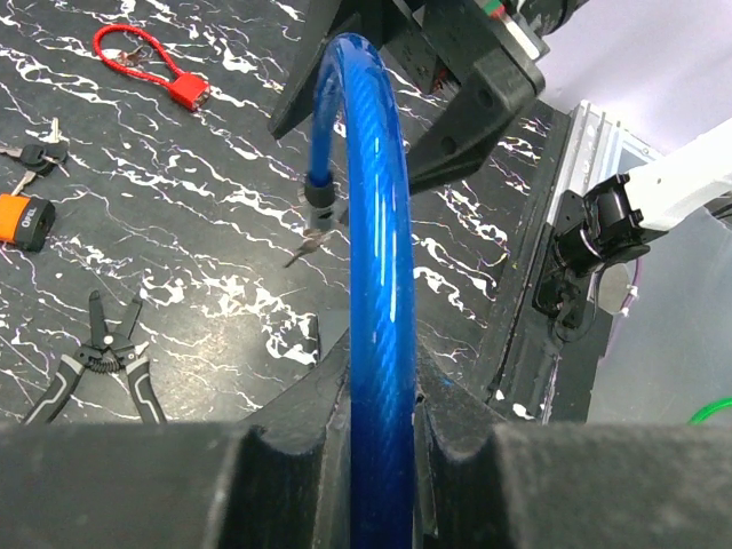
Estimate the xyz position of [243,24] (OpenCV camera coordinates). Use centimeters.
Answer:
(-15.7, -32.0, 64.1)

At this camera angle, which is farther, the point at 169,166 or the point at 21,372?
the point at 169,166

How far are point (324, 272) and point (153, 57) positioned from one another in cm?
32.3

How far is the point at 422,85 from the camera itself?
261mm

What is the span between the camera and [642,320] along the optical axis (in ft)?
2.14

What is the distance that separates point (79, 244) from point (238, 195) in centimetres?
16.1

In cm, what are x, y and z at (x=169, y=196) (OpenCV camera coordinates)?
(-20.5, -8.2, 52.7)

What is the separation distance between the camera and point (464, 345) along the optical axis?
562 mm

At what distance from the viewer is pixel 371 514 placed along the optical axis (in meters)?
0.09

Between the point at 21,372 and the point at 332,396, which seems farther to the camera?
the point at 21,372

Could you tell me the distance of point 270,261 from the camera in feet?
1.75

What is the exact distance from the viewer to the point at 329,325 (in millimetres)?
499

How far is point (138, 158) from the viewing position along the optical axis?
53.3 cm

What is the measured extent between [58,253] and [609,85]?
76.6 cm

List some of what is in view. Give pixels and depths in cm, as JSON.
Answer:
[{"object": "lock", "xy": [378, 229], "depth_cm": 10.0}]

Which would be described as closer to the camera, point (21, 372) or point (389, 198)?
point (389, 198)

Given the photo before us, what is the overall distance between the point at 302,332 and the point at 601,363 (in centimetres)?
37.7

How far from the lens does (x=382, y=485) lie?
0.301 feet
